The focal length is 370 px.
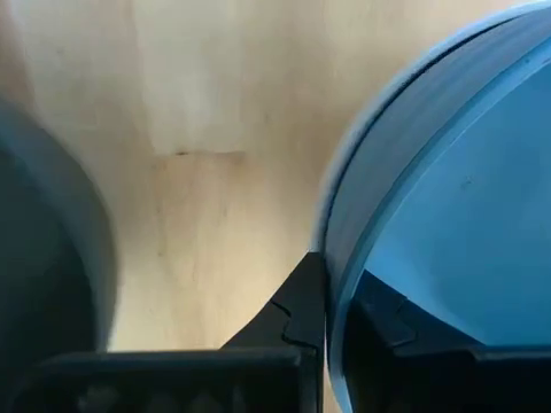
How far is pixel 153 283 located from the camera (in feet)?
0.65

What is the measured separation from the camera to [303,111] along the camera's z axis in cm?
17.5

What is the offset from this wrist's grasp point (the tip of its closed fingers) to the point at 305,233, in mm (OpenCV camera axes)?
(-2, -4, 86)

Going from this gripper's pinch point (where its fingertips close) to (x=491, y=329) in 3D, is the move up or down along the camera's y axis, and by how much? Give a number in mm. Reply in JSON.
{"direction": "down", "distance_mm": 27}

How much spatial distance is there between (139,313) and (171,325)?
0.02 m

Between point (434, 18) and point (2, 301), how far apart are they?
0.24 m

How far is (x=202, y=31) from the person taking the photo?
0.16m

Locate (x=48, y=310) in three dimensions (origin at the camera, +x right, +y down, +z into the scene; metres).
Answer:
(-0.105, 0.049, 0.181)

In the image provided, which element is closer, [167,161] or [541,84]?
[541,84]

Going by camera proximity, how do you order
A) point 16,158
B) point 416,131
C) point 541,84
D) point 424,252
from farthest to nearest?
point 16,158 → point 424,252 → point 541,84 → point 416,131

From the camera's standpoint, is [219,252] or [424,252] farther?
[219,252]

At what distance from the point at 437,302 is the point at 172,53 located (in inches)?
5.74

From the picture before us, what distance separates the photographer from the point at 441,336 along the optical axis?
6.0 centimetres

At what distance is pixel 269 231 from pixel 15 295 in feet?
0.39

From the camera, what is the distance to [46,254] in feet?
0.56

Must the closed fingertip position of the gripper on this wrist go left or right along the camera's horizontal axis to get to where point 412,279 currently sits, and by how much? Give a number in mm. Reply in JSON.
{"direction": "right", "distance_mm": 28}

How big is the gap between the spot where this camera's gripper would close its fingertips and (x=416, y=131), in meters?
0.05

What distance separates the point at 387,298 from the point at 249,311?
143mm

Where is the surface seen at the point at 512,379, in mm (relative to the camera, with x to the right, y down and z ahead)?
(23, 17, 34)

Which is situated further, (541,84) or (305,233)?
(305,233)

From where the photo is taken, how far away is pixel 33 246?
170 mm

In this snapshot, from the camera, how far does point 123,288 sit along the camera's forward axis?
197mm

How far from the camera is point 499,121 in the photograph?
0.10 m

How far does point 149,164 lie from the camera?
0.18 metres

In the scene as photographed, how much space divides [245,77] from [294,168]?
0.05 m

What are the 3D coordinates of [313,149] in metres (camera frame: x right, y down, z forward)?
(0.019, -0.027, 0.180)

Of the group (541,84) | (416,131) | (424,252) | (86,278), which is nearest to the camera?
(416,131)
